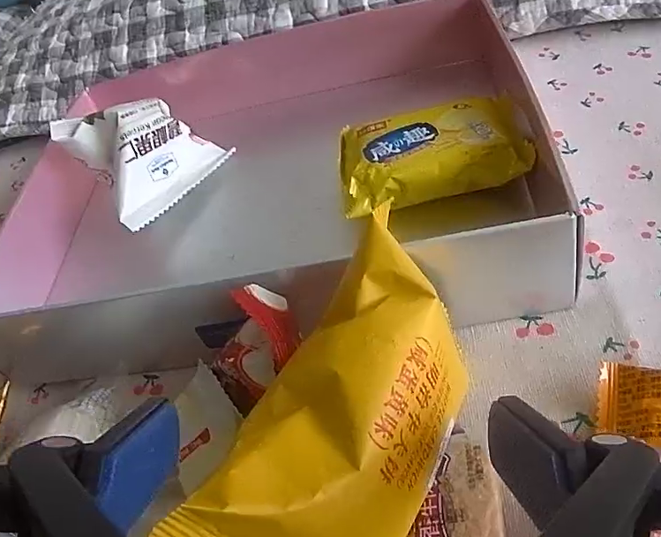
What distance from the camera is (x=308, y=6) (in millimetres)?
393

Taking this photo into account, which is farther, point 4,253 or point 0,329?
point 4,253

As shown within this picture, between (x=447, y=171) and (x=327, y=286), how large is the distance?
8.5 cm

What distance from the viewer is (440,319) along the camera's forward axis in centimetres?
17.2

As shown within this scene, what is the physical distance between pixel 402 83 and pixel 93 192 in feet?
0.633

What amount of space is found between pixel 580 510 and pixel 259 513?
0.226ft

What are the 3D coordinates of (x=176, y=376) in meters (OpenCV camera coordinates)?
(-0.062, 0.044, 0.258)

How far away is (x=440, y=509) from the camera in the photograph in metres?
0.166

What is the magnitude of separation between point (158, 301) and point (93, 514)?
16.1 centimetres

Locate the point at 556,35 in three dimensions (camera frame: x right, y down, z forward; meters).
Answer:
(0.137, -0.141, 0.365)

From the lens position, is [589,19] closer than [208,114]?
Yes

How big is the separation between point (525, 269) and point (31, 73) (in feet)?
1.343

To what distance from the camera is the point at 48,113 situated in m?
0.437

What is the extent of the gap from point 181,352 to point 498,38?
0.688 feet

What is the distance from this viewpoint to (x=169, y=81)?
37.9 cm

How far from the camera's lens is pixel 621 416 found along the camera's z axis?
0.615 ft

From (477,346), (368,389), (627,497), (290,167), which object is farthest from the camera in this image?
(290,167)

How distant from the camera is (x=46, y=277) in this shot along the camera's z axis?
0.315 meters

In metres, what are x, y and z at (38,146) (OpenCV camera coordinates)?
(-0.219, -0.091, 0.453)

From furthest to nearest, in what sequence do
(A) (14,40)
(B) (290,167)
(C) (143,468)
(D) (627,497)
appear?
(A) (14,40) > (B) (290,167) > (C) (143,468) > (D) (627,497)

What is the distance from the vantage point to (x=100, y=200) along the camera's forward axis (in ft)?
1.201

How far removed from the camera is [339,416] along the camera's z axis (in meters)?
0.145

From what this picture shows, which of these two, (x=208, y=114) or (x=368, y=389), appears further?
(x=208, y=114)
